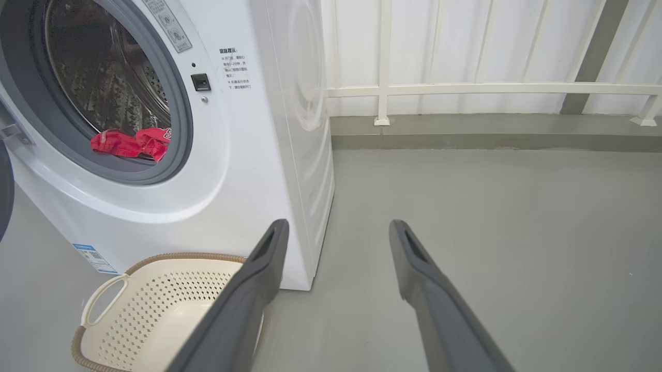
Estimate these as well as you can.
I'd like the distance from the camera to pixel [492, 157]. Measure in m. 0.979 m
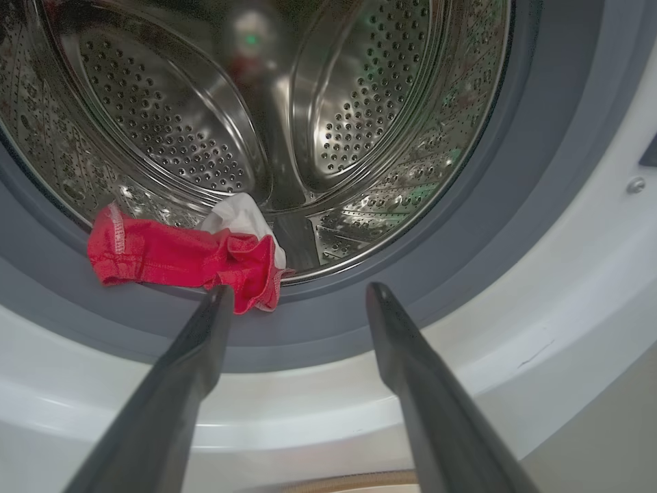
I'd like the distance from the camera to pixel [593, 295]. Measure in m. 0.218 m
